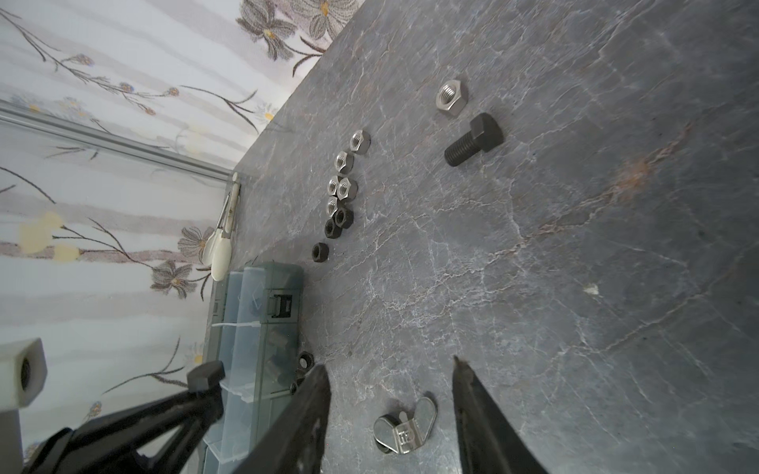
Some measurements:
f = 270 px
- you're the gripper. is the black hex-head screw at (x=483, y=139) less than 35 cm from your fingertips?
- yes
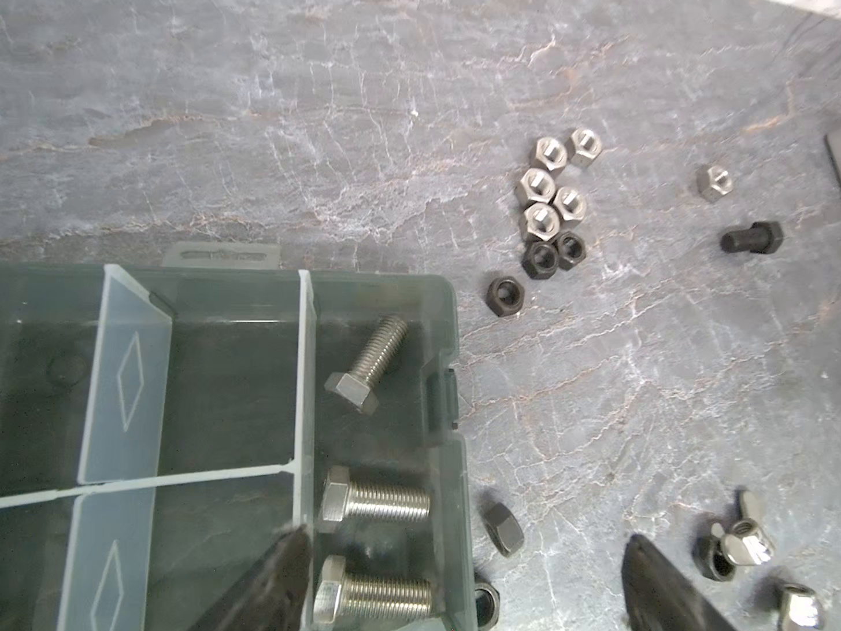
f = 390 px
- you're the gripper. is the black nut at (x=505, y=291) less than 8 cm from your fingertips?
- no
